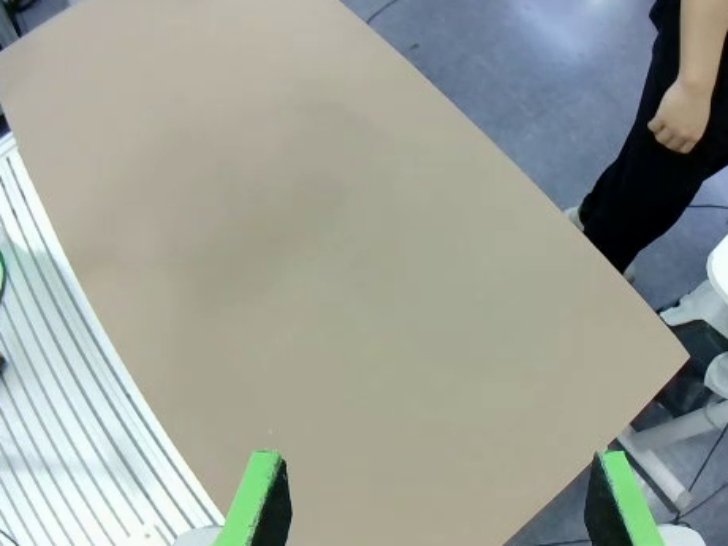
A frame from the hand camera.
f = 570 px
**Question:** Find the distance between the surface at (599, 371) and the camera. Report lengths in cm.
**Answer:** 68.4 cm.

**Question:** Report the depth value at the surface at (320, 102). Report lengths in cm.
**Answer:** 85.2 cm.

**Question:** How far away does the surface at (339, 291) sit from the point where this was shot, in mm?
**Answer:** 725 mm.

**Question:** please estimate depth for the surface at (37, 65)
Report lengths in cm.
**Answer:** 90.3 cm.

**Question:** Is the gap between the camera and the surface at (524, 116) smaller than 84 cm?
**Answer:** No.

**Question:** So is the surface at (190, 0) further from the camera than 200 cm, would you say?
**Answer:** No.

